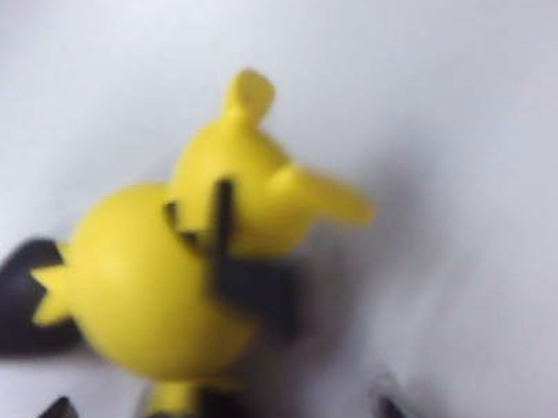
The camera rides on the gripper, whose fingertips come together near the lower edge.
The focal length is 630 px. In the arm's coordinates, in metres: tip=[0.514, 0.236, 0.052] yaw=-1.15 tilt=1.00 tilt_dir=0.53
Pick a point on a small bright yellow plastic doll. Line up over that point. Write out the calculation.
Small bright yellow plastic doll: pixel (196, 273)
Where the gripper would land: (227, 405)
Error right in the image ≈ -0.001 m
Error up in the image ≈ 0.017 m
Image right, in the arm's axes = (cos(yaw), sin(yaw)) = (cos(-1.15), sin(-1.15)) = (0.408, -0.913)
Image up, in the arm's axes = (-sin(yaw), cos(yaw)) = (0.913, 0.408)
Move = error right × image right + error up × image up = -0.001 × (0.408, -0.913) + 0.017 × (0.913, 0.408) = (0.015, 0.008) m
Target = tip + move = (0.514, 0.236) + (0.015, 0.008) = (0.529, 0.244) m
Distance to move = √(0.015² + 0.008²) = 0.017 m
Lined up already (within 0.02 m)? 0.017 < 0.02, so yes
